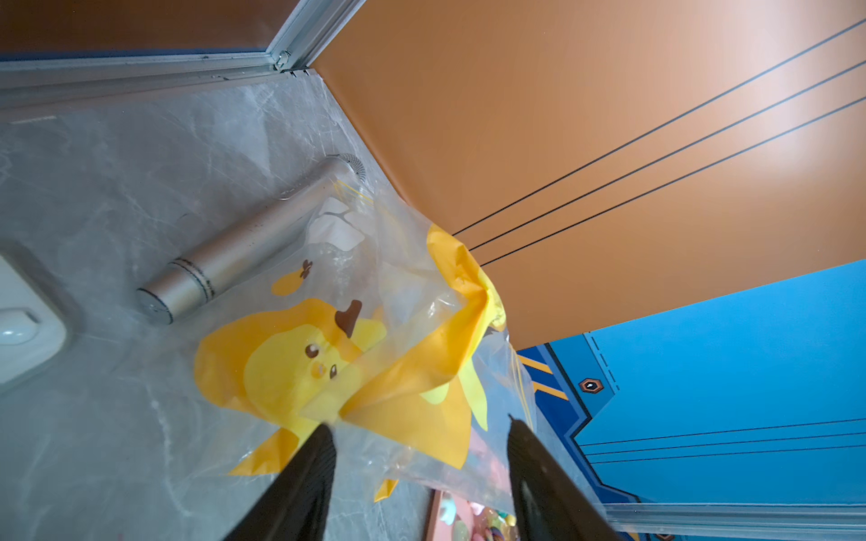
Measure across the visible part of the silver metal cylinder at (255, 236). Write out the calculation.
Physical size ≈ 21.5 cm
Opposite edges: (146, 310), (362, 165)
Apparent size = √((362 − 146)² + (310 − 165)²) = 260 px
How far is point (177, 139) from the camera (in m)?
0.227
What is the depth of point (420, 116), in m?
0.437
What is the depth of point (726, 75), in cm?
33.3
